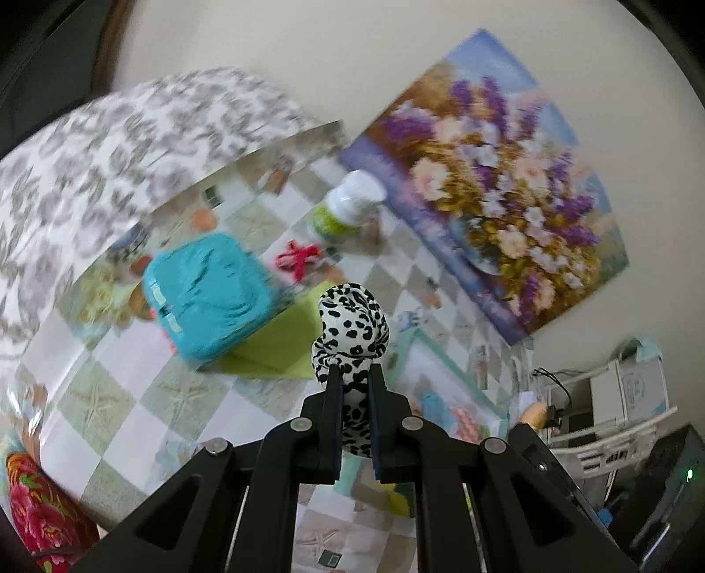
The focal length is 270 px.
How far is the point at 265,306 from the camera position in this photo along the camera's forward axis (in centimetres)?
17.8

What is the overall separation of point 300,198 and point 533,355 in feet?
2.372

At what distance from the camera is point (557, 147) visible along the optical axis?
12.58 inches

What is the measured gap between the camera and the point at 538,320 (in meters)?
0.530

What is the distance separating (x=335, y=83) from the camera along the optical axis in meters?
0.422

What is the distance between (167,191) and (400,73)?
1.488 feet

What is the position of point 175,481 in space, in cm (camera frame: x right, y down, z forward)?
(-4.4, 4.4, 4.6)

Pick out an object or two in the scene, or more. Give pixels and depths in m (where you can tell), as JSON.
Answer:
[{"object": "red floral cushion", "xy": [40, 511]}, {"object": "green cloth", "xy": [282, 340], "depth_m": 0.266}, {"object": "red hair tie", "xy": [298, 258]}, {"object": "black-and-white leopard-print scrunchie", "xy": [353, 326], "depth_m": 0.128}, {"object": "teal pouch", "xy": [207, 291], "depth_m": 0.155}]

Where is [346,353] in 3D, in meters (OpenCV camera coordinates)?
(-0.002, 0.023, 0.126)

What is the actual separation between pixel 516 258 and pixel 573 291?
183 millimetres

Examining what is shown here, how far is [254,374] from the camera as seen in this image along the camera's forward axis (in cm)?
23.8

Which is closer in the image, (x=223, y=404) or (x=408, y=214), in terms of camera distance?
(x=223, y=404)

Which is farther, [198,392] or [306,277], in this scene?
[306,277]

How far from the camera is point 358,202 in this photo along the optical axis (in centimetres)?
28.2

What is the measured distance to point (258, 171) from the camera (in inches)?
12.61

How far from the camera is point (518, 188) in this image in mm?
393

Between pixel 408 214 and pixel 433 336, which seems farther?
pixel 408 214

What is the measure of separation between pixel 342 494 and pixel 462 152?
1.732ft
